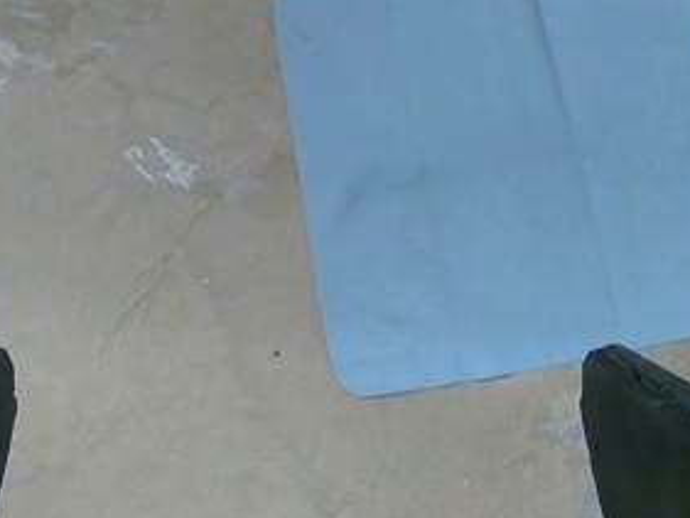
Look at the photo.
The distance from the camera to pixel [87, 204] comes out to 304 millimetres.
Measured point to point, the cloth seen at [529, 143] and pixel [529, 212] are 22 millimetres apart.
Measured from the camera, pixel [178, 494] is 290 millimetres away.
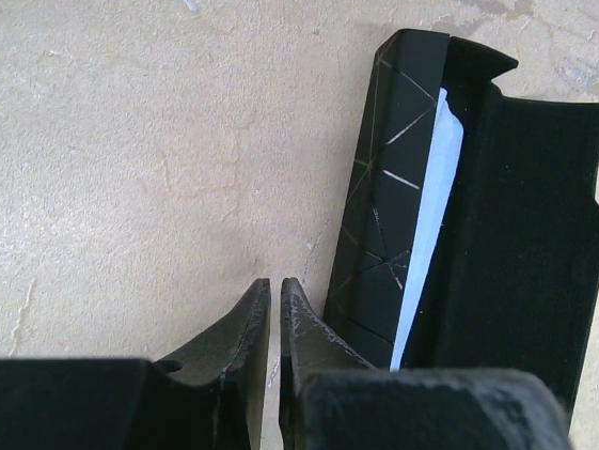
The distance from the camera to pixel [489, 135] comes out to 186 millimetres.
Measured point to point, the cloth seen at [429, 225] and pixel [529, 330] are 66 millimetres apart.
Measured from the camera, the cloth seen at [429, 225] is 186 millimetres away.
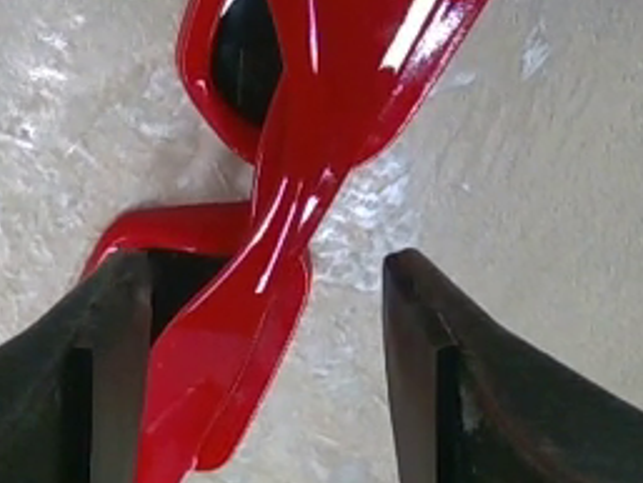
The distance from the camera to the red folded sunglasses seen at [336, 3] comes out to 143 millimetres.
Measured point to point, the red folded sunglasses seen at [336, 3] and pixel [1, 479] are 93 millimetres apart.
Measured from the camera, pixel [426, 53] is 150 millimetres away.
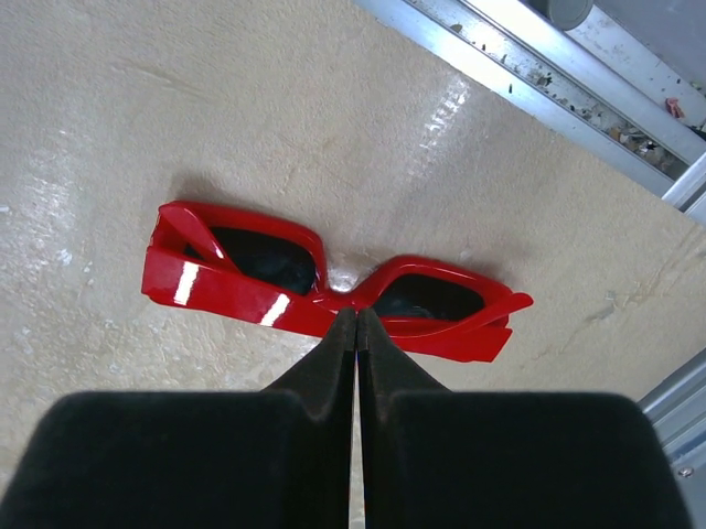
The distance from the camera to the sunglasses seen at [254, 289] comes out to 147 millimetres.
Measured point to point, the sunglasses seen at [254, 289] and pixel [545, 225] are 117 millimetres apart.
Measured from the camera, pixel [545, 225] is 175 millimetres away.
